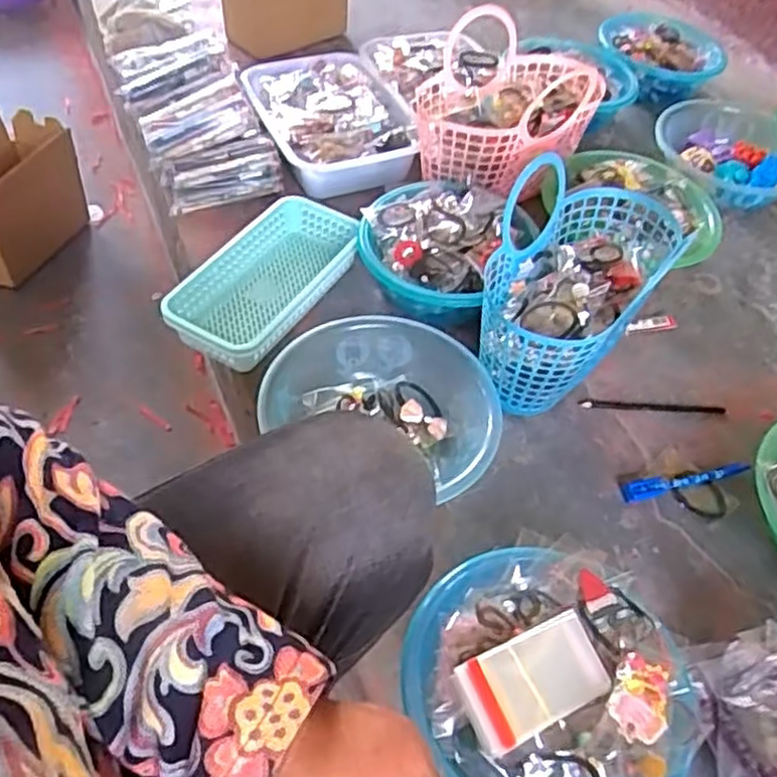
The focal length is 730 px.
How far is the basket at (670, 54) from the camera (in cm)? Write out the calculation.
Opposite edges: (631, 11), (691, 96)
Real size parallel to the image plane ≈ 18.7 cm
Apparent size = √((691 - 631)² + (96 - 11)²) = 104 px
Distance = focal length × real size / apparent size = 730 × 18.7 / 104 = 131.3 cm
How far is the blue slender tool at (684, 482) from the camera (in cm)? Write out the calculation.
Opposite edges: (620, 493), (750, 468)
Real size parallel to the image plane ≈ 14.0 cm
Apparent size = √((750 - 620)² + (493 - 468)²) = 132 px
Distance = focal length × real size / apparent size = 730 × 14.0 / 132 = 77.4 cm
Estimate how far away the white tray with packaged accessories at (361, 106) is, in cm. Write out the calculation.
Opposite edges: (297, 57), (377, 188)
Real size parallel to the image plane ≈ 22.6 cm
Apparent size = √((377 - 297)² + (188 - 57)²) = 153 px
Distance = focal length × real size / apparent size = 730 × 22.6 / 153 = 107.8 cm
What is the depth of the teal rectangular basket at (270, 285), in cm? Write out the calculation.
Opposite edges: (193, 349), (333, 209)
Real size parallel to the image plane ≈ 24.4 cm
Apparent size = √((333 - 193)² + (349 - 209)²) = 198 px
Distance = focal length × real size / apparent size = 730 × 24.4 / 198 = 90.0 cm
